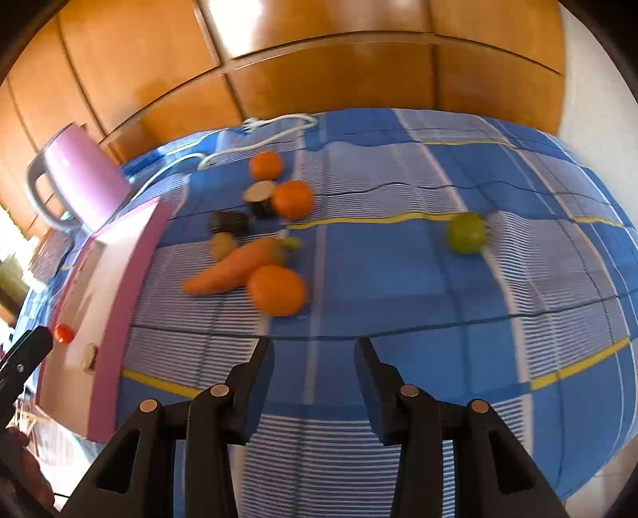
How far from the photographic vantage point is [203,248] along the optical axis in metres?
0.23

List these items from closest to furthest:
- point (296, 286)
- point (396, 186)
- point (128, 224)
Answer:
point (296, 286) → point (396, 186) → point (128, 224)

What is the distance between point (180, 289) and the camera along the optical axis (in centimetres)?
20.1

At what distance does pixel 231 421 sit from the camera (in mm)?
64

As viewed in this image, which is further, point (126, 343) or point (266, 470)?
point (126, 343)

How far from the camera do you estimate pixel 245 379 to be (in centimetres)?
8.3

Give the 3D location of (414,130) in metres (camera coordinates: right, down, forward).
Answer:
(0.149, -0.217, 0.292)

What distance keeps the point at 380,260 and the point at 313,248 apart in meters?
0.06

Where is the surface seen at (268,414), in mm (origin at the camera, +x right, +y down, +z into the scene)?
(-26, 79, 124)

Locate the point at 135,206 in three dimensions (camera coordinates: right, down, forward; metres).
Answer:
(-0.301, -0.122, 0.322)

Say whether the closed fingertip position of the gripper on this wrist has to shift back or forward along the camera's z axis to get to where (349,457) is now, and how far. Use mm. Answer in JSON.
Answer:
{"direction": "back", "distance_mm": 27}

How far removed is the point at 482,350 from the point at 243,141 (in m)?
0.44

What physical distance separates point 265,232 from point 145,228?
0.15 meters

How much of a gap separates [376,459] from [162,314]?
199 millimetres

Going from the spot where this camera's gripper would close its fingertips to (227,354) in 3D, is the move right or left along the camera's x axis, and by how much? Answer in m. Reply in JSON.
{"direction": "left", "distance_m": 0.060}

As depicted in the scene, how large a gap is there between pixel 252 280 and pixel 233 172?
0.22m

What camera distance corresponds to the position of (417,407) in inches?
2.63

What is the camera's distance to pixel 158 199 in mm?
259

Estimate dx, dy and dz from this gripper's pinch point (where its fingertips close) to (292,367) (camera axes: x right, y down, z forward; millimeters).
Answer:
(-14, 17, 11)

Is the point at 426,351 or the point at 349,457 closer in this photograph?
the point at 349,457

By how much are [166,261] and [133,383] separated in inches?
5.28

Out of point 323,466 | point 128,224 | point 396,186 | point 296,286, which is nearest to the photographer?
point 323,466

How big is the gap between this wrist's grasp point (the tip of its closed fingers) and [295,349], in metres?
0.02

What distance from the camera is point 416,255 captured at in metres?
0.17

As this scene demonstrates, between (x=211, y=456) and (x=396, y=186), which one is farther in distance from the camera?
(x=396, y=186)

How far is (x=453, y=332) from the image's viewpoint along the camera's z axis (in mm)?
127

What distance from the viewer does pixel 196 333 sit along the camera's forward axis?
0.554 ft
